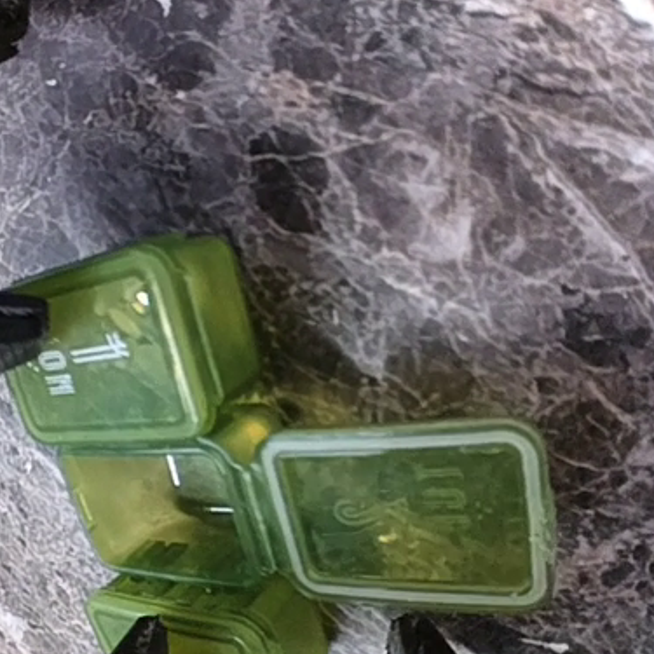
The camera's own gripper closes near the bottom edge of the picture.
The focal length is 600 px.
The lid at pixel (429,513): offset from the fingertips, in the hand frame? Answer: right 1.9 centimetres, then up 3.5 centimetres, then back 0.5 centimetres
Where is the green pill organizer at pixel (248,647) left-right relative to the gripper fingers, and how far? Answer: left 0.5 centimetres
